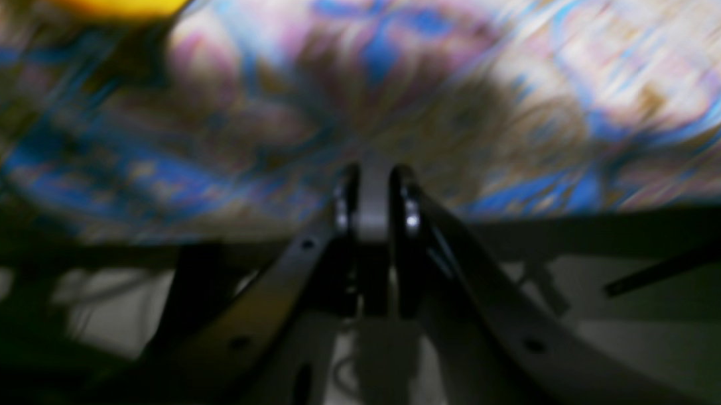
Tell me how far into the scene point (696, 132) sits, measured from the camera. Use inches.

6.5 inches

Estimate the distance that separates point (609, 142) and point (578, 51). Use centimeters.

4.6 centimeters

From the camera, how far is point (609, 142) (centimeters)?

16.9 centimeters

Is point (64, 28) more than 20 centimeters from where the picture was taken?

no

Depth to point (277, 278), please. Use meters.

0.073 meters

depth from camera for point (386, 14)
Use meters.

0.157 meters

